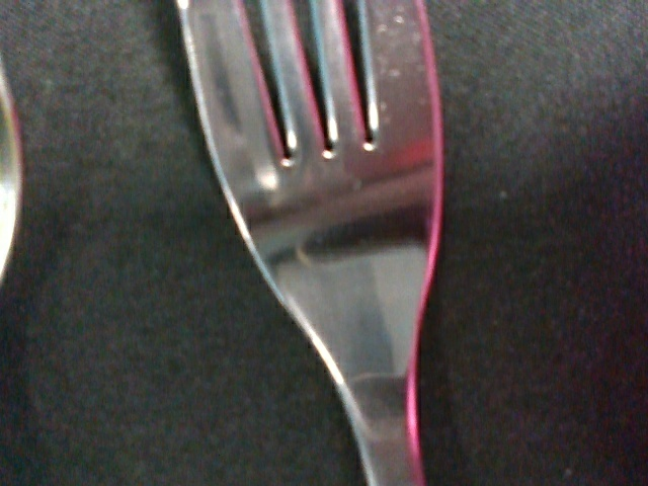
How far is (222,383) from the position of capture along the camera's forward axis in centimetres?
8.0

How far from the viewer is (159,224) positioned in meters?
0.08

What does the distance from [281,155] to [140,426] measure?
1.56 inches

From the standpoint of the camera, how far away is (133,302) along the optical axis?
3.15 inches

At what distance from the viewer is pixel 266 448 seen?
8.0 centimetres

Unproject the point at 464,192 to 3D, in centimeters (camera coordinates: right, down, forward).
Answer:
(1.8, -0.7, 7.9)

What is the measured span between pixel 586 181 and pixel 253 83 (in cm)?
4.4

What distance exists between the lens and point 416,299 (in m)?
0.08

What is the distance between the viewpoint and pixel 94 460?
80mm

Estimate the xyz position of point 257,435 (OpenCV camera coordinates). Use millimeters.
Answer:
(-9, 25, 80)

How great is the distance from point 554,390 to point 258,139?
0.05m

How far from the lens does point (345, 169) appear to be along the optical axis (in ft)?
0.25

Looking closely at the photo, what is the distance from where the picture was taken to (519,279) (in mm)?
79

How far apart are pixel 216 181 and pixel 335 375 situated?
0.03 meters

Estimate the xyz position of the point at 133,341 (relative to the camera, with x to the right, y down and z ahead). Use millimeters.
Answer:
(-25, 13, 80)

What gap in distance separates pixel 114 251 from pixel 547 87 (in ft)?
0.19

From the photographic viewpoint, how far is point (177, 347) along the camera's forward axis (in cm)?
8.0

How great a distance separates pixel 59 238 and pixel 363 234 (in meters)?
0.04
